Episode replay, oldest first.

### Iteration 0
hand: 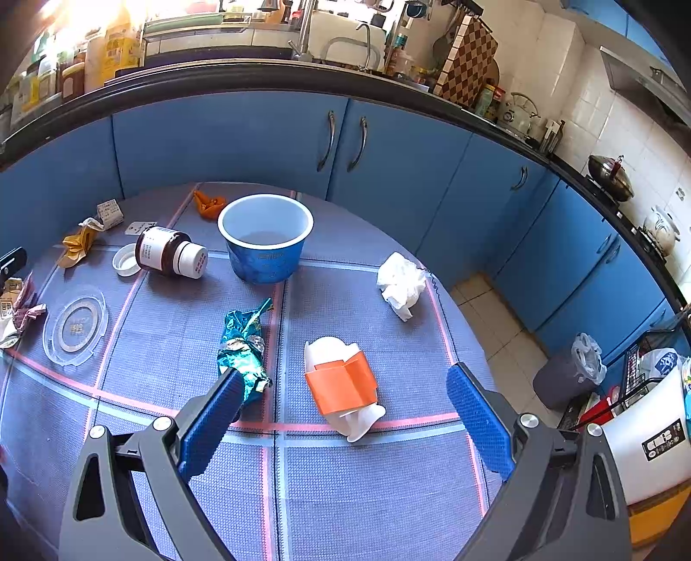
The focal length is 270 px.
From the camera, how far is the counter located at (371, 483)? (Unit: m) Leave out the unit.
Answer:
0.146
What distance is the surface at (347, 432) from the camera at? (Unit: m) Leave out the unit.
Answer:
0.162
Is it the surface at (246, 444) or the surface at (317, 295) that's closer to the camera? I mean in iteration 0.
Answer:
surface at (246, 444)

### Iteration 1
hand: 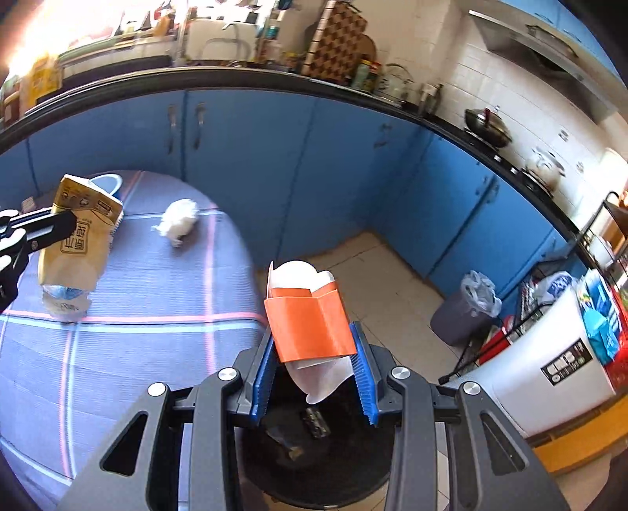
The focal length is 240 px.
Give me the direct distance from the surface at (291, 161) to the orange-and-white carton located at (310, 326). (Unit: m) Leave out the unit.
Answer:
0.676
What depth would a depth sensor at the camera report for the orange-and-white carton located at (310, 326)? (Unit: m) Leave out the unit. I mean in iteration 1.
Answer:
0.105
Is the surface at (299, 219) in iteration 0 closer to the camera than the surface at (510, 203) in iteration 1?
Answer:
yes

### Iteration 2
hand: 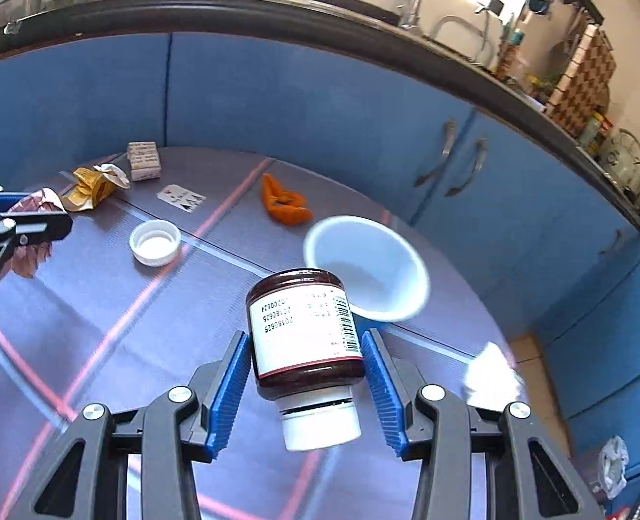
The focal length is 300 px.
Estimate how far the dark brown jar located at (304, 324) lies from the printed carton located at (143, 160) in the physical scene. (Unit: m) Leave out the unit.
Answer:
0.256
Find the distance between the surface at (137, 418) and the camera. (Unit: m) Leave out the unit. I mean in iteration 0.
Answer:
0.131
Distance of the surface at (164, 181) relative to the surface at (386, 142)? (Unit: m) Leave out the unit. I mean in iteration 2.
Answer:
0.259
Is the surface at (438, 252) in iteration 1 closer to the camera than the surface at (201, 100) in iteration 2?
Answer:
no
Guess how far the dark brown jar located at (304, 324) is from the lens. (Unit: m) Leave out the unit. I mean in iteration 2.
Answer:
0.104
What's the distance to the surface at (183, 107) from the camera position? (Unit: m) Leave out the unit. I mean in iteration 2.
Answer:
0.276
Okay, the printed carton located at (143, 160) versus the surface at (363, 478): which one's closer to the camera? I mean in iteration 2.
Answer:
surface at (363, 478)
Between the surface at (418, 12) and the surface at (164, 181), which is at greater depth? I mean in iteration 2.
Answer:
surface at (418, 12)
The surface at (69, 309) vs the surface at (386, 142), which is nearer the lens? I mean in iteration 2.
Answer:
surface at (69, 309)
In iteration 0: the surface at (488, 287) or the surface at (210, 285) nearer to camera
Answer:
surface at (210, 285)
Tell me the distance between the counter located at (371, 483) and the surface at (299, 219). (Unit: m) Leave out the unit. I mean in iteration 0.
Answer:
0.231
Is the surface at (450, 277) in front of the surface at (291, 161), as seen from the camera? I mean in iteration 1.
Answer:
no
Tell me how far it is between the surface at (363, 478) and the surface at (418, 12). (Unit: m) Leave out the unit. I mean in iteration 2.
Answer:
0.861
